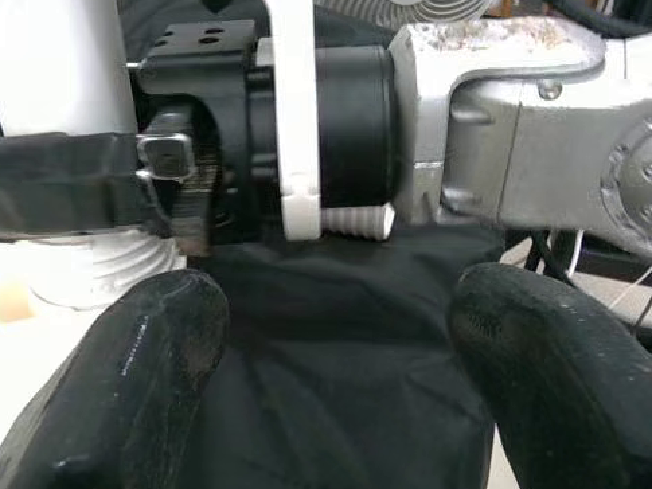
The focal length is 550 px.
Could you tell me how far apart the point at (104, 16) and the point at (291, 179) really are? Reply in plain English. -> I get 6.1 cm.
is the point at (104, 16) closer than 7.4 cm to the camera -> no
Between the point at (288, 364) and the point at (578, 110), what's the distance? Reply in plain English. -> I'd say 11.6 cm.
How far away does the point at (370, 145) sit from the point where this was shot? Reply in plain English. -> 13.6 cm.
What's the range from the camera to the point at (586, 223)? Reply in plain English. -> It's 14.6 cm away.
